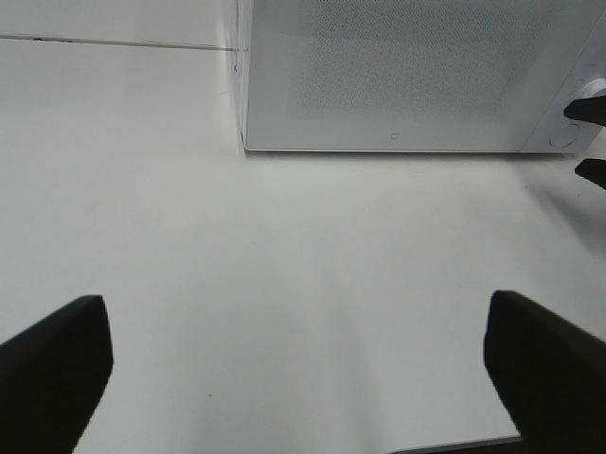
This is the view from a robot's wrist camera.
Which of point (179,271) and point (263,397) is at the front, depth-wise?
Point (263,397).
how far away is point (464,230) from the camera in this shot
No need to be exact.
About 489 mm.
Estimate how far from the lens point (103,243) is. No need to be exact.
About 429 mm.
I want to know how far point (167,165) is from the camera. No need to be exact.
About 506 mm.
